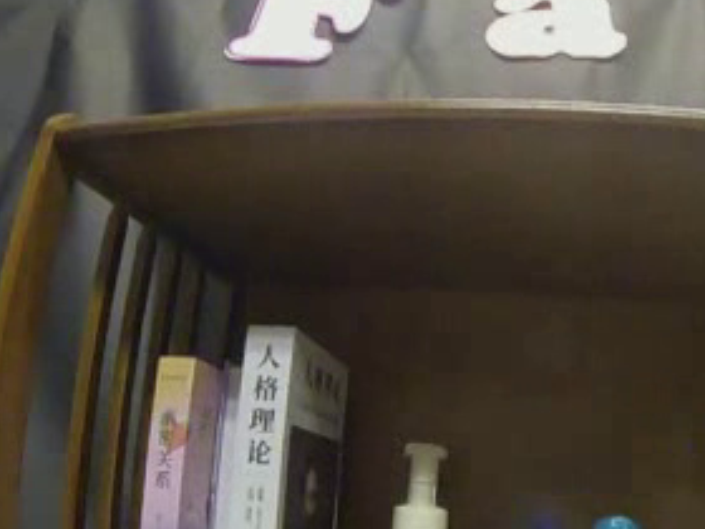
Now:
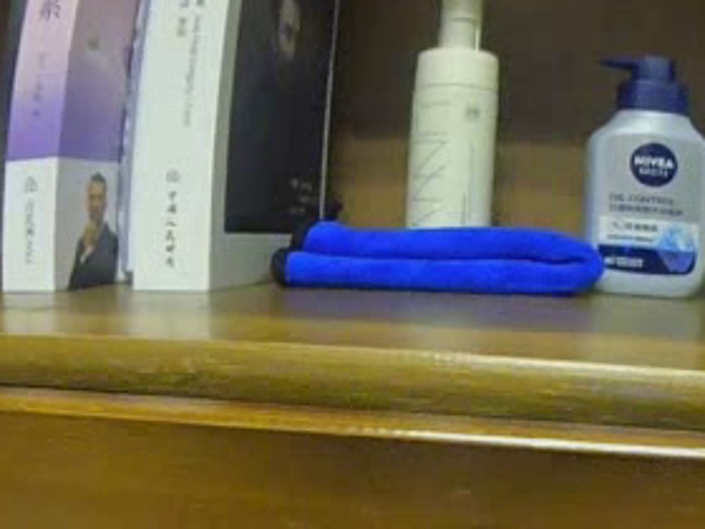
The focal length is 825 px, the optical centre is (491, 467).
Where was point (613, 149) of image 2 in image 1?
out of view
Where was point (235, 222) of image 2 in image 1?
out of view
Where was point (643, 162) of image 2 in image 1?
out of view
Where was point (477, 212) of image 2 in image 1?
out of view
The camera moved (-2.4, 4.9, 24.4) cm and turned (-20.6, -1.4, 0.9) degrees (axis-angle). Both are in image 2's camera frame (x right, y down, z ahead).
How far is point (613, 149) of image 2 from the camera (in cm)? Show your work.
In image 1: out of view, so can't triangulate
Estimated depth ≈ 36.5 cm
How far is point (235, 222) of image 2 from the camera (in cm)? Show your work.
In image 1: out of view, so can't triangulate
Estimated depth ≈ 31.8 cm
